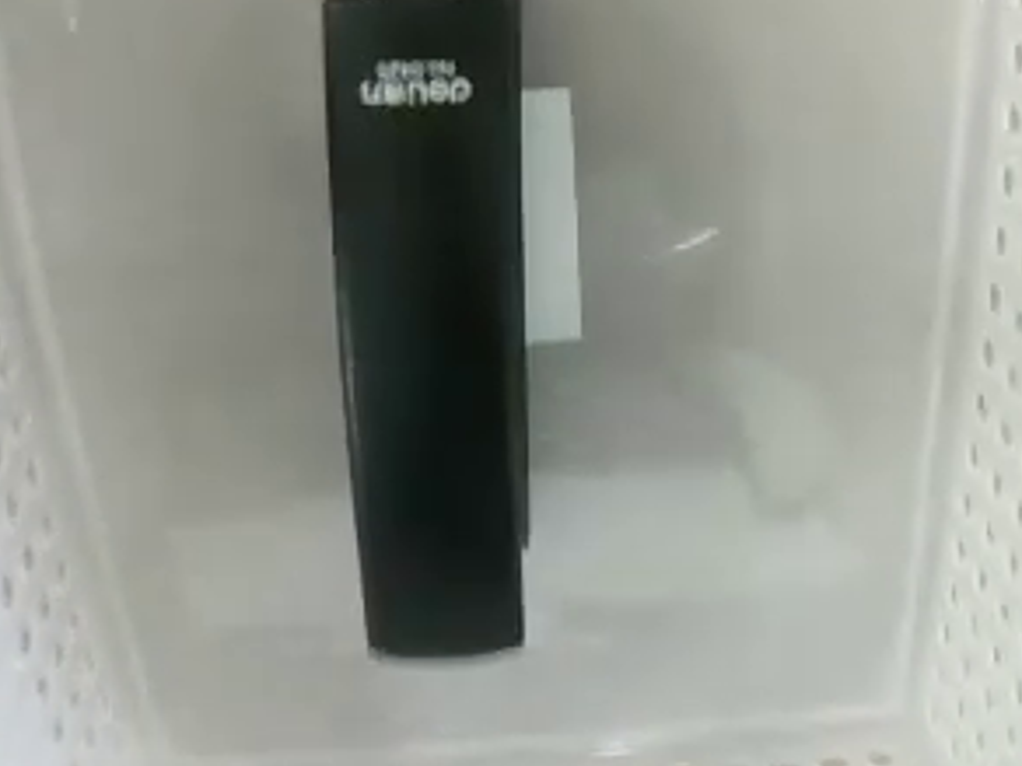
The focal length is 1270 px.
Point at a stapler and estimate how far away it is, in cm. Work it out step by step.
Location: (435, 302)
Opposite edges: (338, 309), (524, 306)
Apparent size = sqrt((524 - 338)**2 + (309 - 306)**2) = 186 px
Actual size ~ 2.9 cm
Depth = focal length * actual size / apparent size = 1270 * 2.9 / 186 = 19.8 cm
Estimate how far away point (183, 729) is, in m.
0.288
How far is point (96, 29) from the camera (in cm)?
20.3
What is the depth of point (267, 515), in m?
0.260
